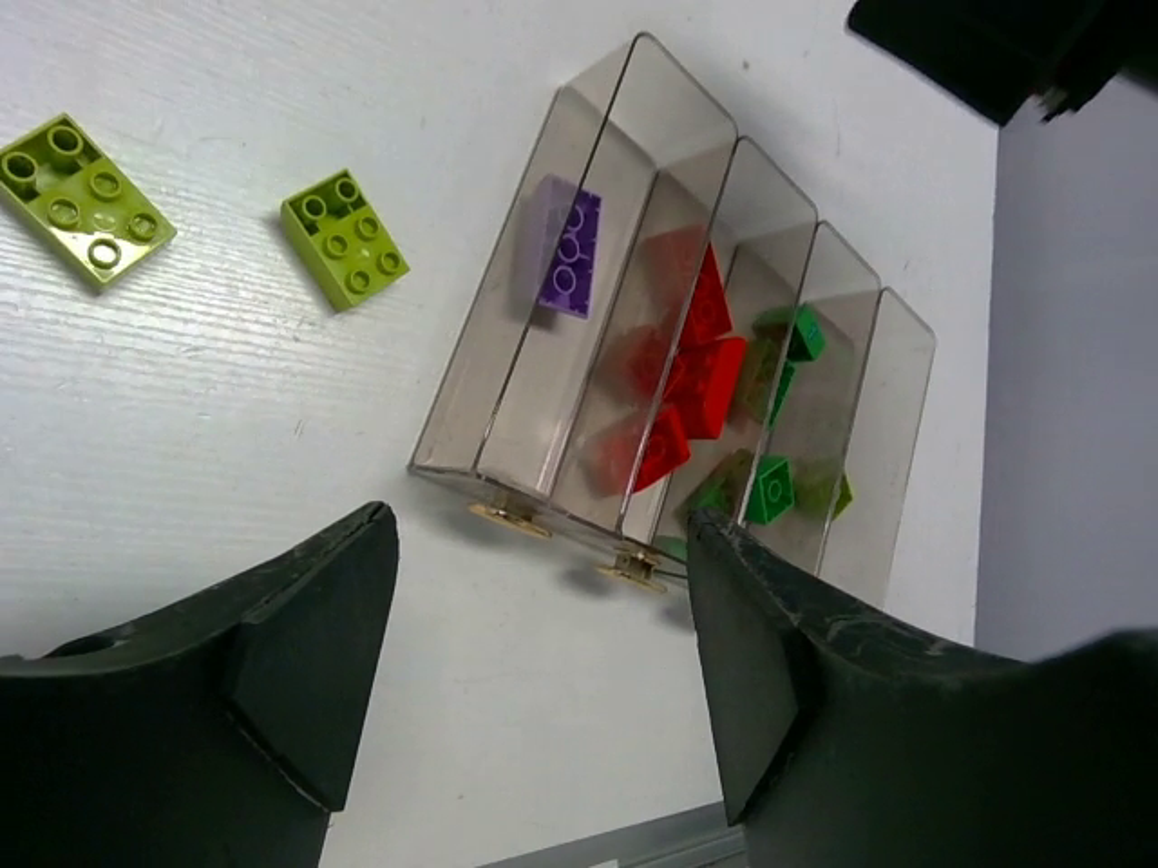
(1) Taking max over x of the image's centre point and the green brick at pixel (69, 194), which would be picked, the object or the centre?
Solution: the centre
(2) Which direction, left or right from the camera's perspective, does the green brick at pixel (69, 194) travel if someone pushes it directly toward the purple lego at pixel (565, 284)?
Solution: right
